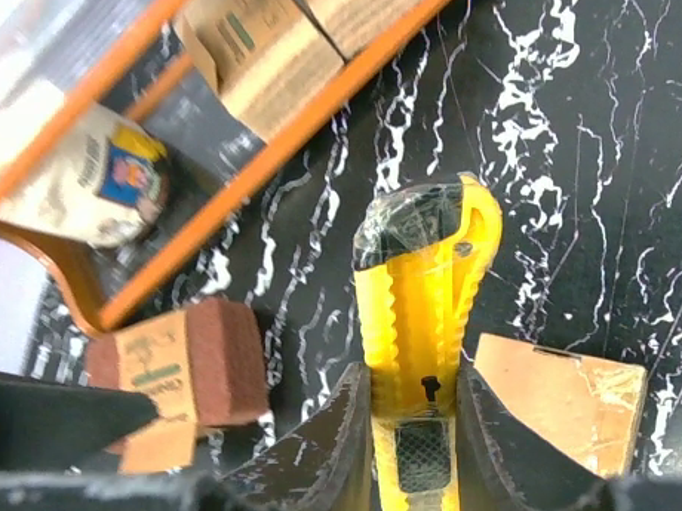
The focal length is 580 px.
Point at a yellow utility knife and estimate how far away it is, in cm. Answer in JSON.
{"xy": [427, 237], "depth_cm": 12.3}
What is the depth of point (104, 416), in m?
0.263
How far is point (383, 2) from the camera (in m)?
0.470
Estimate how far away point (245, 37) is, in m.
0.482
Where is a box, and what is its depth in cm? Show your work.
Position in the image: (260, 52)
Edge pixels: (209, 85), (297, 6)
Span in the image = sqrt((297 - 209)**2 + (85 - 6)**2) = 118 px
Physical span ~ 9.7 cm
Depth = focal length * physical span / span in the image = 580 * 9.7 / 118 = 47.7 cm
